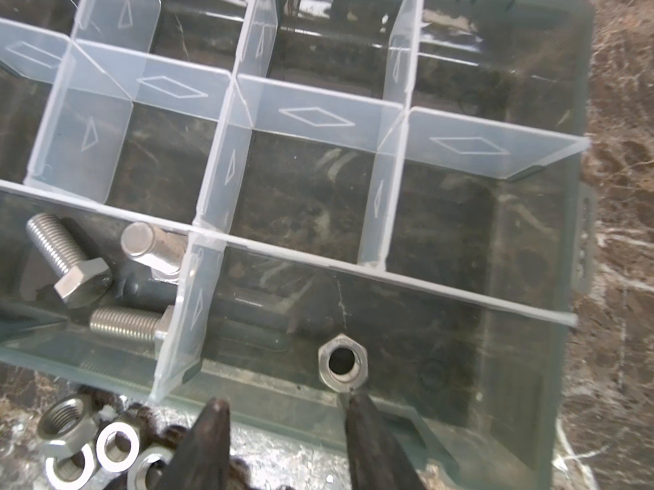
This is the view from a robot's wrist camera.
1. Suppose a gust pushed the translucent divider at (28, 49) leftward in the camera's view. Would that bring it nearer to the silver nut at (344, 366) side to side?
A) no B) yes
A
2. Someone directly in front of the camera, looking back at it, wants to face the grey organizer box at (102, 74). Should they turn right or left?
A) right B) left
A
3. Which way should the translucent divider at (28, 49) be pushed to move it toward the nearest side edge of the photo, right or left?
A) right B) left
B
